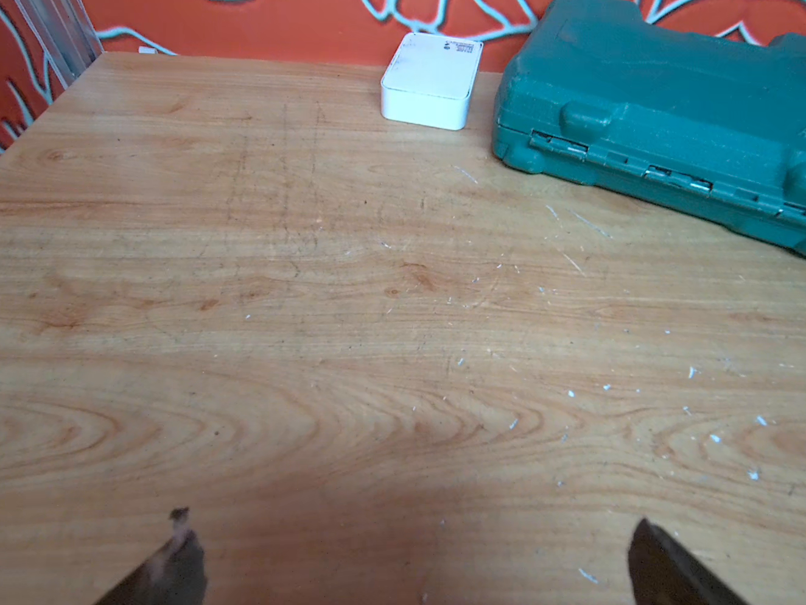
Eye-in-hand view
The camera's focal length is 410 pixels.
In the wrist camera view, aligning the jaws with the green tool case located at (698, 135) takes a move of 168 millimeters to the right and 70 millimeters up.
From the end effector fingertips to the white box located at (429, 85) it is 308 millimeters.
Counting only the direction the gripper points, the green tool case located at (698, 135) is ahead of the jaw tips by 189 millimeters.
